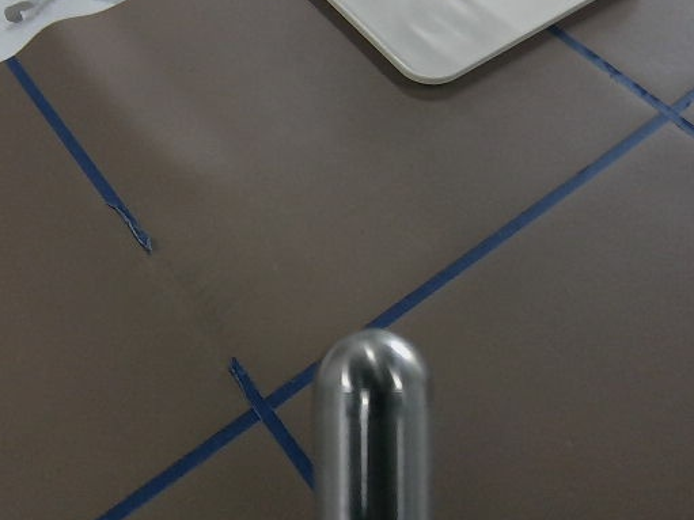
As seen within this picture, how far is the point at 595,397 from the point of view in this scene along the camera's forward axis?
16.14 inches

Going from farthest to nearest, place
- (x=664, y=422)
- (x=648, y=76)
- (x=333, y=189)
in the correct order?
(x=648, y=76) > (x=333, y=189) > (x=664, y=422)

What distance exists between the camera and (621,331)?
0.43m

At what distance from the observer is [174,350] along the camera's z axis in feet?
1.38

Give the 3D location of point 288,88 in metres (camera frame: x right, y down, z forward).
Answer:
(-0.049, -0.144, 0.534)

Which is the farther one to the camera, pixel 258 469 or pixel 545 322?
pixel 545 322

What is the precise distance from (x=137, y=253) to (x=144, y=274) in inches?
0.76

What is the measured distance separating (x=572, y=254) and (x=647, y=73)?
7.76 inches

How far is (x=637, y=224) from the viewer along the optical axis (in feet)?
1.55

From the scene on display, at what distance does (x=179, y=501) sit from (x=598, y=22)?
522 millimetres

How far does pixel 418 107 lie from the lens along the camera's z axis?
1.724 ft

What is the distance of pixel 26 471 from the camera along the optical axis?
15.06 inches

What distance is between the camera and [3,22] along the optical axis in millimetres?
726

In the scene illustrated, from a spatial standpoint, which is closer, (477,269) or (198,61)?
(477,269)

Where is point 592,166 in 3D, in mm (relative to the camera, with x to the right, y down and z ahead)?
(191, -73, 499)

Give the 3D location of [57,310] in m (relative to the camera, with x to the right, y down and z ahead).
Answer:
(-0.202, 0.035, 0.435)

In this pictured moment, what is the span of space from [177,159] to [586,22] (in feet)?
1.24

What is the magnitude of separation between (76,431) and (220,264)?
146mm

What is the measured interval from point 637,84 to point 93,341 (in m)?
0.48

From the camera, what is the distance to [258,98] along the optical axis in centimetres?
52.9

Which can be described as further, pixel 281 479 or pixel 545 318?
pixel 545 318

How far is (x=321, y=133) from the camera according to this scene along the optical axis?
1.681 ft

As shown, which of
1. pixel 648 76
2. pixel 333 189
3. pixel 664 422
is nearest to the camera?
pixel 664 422
